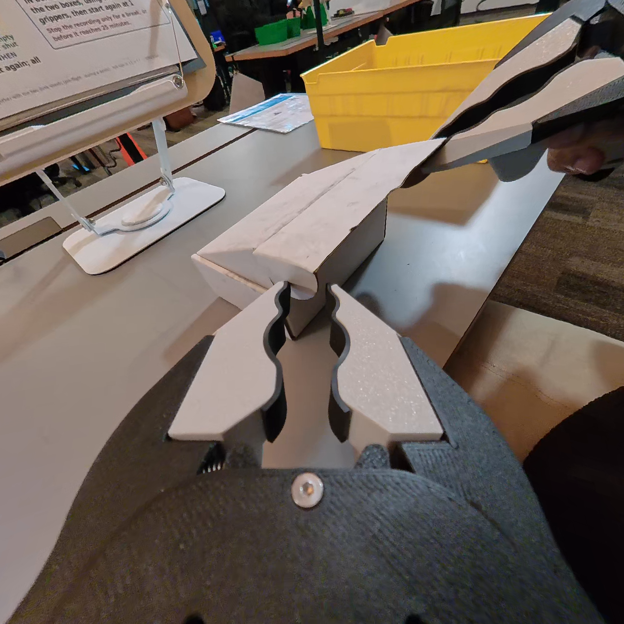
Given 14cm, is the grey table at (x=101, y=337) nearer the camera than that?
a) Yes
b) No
b)
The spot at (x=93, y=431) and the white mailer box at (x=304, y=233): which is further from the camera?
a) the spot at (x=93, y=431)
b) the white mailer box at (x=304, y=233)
a)
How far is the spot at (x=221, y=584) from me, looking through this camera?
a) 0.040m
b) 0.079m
a)
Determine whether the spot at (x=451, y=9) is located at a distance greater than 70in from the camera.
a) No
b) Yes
b)
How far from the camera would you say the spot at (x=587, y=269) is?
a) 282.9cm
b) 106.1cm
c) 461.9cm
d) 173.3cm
b)
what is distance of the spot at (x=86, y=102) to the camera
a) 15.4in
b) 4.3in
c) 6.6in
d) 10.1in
d)
